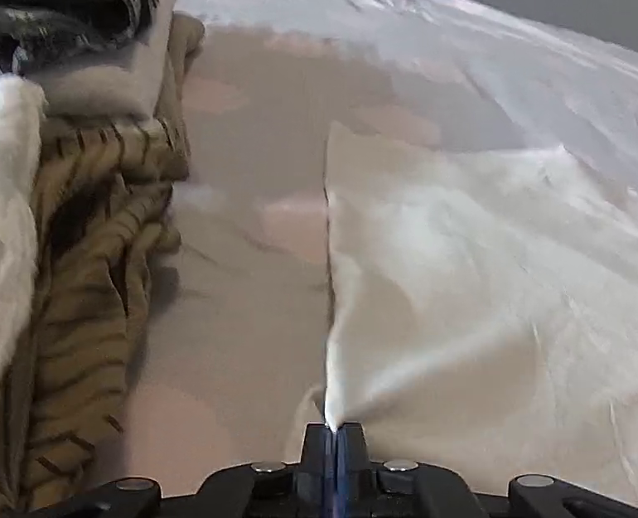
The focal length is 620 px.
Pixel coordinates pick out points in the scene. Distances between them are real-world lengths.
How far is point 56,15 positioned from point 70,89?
43 millimetres

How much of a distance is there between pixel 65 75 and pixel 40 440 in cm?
20.0

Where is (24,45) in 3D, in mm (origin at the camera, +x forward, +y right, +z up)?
(270, -147, 108)

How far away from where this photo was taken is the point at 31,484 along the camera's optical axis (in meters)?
0.161

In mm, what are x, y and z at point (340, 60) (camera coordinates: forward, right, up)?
(592, 20, 197)

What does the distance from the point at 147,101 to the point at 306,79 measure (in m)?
0.235

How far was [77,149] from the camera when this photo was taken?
0.276m

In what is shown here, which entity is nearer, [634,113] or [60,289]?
[60,289]

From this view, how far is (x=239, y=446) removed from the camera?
0.706 feet

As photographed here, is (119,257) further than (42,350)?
Yes

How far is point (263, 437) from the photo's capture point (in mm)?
221

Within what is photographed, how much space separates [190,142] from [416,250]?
0.171 metres

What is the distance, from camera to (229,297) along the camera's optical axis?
0.918ft

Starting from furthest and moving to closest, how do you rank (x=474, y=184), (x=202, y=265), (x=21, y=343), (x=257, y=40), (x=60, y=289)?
(x=257, y=40)
(x=474, y=184)
(x=202, y=265)
(x=60, y=289)
(x=21, y=343)

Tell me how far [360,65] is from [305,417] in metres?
0.444

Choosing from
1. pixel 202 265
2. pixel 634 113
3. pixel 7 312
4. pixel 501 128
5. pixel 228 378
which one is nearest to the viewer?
pixel 7 312

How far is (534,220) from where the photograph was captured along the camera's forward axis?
0.359 meters

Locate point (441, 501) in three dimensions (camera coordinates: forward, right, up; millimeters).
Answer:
(90, 19, -38)

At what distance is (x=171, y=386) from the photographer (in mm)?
232

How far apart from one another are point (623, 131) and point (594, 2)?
1.443 metres

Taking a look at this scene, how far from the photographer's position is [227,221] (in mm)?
325

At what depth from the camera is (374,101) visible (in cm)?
51.7

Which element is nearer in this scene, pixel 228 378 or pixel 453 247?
pixel 228 378
